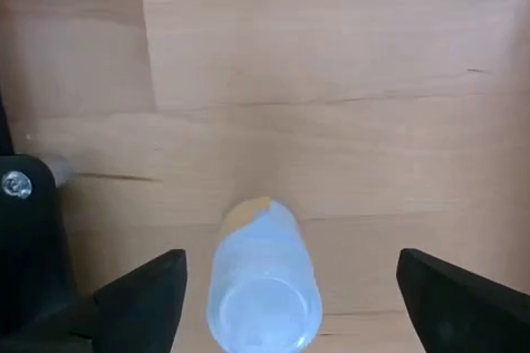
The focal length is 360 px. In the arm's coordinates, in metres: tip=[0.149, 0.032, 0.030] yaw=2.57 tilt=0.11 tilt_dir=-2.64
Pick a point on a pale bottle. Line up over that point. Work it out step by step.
Pale bottle: at (262, 283)
Where the gripper would land: (290, 267)
Offset right in the image ≈ -0.009 m
Offset up in the image ≈ 0.003 m
Image right, in the arm's axes = (cos(yaw), sin(yaw)) = (cos(2.57), sin(2.57)) = (-0.841, 0.541)
Image up, in the arm's axes = (-sin(yaw), cos(yaw)) = (-0.541, -0.841)
Move = offset right × image right + offset up × image up = -0.009 × (-0.841, 0.541) + 0.003 × (-0.541, -0.841) = (0.006, -0.007) m
Goal = tip + move = (0.149, 0.032) + (0.006, -0.007) = (0.155, 0.025) m
Distance to move = √(0.006² + (-0.007)²) = 0.009 m
Lined up before the move (within 0.02 m)? 0.009 < 0.02, so yes
